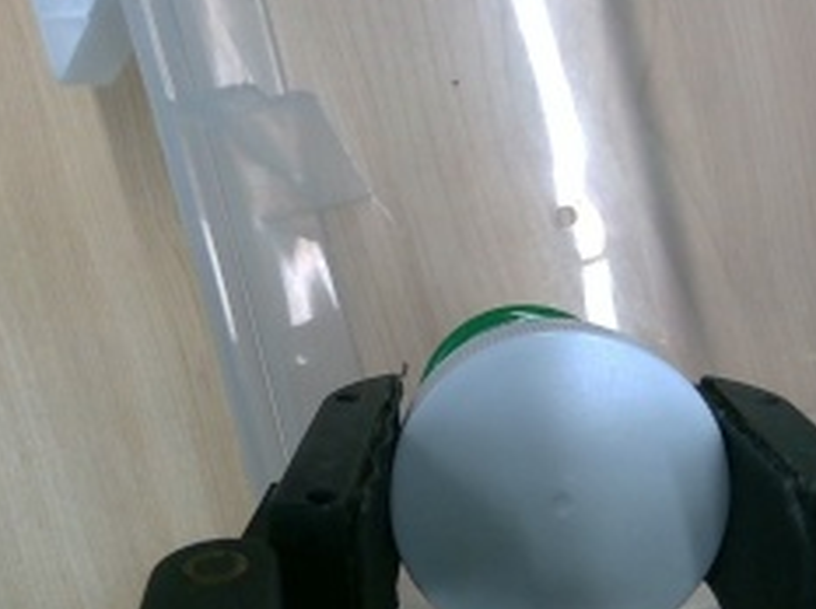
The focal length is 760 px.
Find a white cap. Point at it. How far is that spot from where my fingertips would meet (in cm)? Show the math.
Where the fingertips would meet: at (542, 432), depth ≈ 11.2 cm
White cap: at (562, 481), depth ≈ 8.3 cm
Ahead = object depth - fingertip depth = 8.3 - 11.2 = -2.9 cm
Right of the fingertips ≈ 0.0 cm
Down from the fingertips ≈ 0.4 cm
Straight-line distance = √(ahead² + right² + down²) = √((-2.9)² + 0.0² + 0.4²) = 2.9 cm
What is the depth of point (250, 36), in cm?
21.1
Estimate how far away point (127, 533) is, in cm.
22.3
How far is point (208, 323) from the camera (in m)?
0.219
